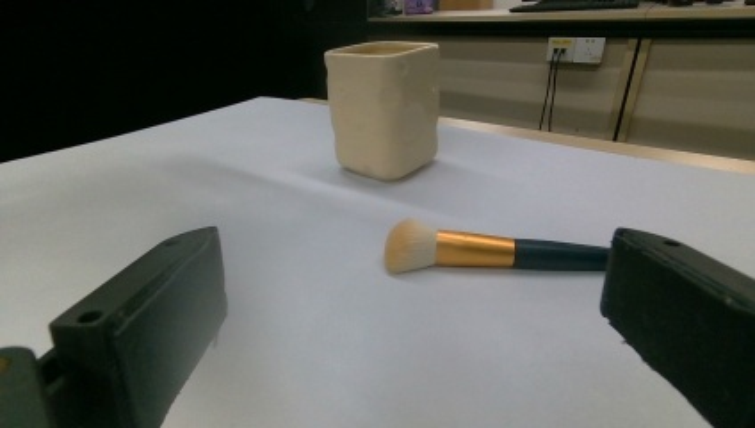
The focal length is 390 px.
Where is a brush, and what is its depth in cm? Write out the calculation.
Position in the image: (421, 245)
Endpoints: (385, 246), (600, 246)
Span in pixels = 600 − 385 = 215 px
True span ≈ 13.0 cm
Depth = focal length × true span / span in pixels = 390 × 13.0 / 215 = 23.6 cm
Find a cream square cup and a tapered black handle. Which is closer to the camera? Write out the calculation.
Cream square cup: pixel (381, 72), depth ≈ 29.8 cm
Tapered black handle: pixel (538, 254), depth ≈ 22.7 cm
Comparison: 22.7 < 29.8
Closer to the camera: tapered black handle
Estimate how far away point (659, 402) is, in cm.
15.5
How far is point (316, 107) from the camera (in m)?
0.60
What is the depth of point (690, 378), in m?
0.07
